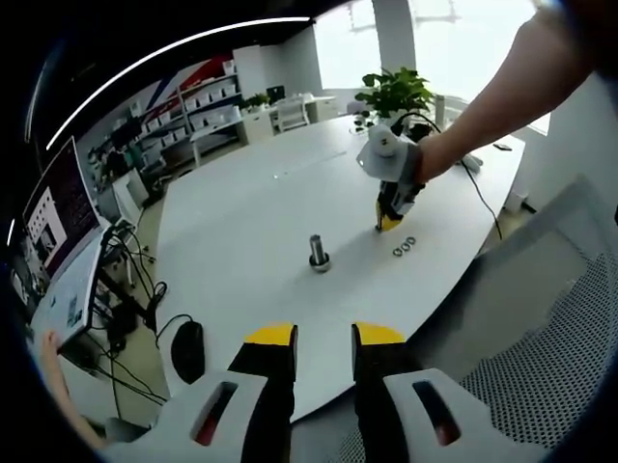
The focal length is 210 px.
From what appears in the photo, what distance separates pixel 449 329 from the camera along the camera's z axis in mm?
239

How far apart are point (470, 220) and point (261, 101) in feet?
11.96

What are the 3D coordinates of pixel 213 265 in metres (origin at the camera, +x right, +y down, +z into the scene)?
(-0.231, 0.068, 0.396)

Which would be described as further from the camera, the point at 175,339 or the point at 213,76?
the point at 213,76

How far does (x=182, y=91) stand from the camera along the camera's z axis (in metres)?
3.47

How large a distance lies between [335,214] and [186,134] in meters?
5.68

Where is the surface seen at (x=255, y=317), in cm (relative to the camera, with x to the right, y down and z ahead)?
(-10.5, 13.5, 29.9)

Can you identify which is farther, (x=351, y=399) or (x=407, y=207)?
(x=407, y=207)

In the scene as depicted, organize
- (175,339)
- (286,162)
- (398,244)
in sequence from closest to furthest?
(175,339), (398,244), (286,162)

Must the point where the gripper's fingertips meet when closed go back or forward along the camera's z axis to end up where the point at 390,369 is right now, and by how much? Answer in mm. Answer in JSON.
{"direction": "back", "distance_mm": 62}

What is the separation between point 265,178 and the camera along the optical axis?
664mm

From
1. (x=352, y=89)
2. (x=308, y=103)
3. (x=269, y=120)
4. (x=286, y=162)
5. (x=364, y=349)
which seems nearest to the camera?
(x=364, y=349)

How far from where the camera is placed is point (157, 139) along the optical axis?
363.4 cm

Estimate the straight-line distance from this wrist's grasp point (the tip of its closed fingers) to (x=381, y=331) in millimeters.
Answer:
48

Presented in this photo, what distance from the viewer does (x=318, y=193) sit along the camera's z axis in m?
0.54

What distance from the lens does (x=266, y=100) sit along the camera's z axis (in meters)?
2.92

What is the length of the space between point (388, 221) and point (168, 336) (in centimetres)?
47.5

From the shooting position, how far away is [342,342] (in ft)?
0.84

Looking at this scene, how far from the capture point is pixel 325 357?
242 millimetres

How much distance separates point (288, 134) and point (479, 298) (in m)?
1.19

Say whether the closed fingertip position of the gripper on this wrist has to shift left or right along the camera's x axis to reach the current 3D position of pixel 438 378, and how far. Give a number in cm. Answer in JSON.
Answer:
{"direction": "right", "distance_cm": 4.5}

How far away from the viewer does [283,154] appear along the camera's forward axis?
822 millimetres

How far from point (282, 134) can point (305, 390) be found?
4.027 ft

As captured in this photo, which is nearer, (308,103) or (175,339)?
(175,339)

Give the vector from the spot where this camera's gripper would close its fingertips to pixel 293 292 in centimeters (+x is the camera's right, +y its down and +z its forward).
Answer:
(-4.3, 4.7, 20.4)

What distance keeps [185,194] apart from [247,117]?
99.37 inches

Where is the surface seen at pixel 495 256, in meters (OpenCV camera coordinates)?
(0.347, 0.043, 0.293)
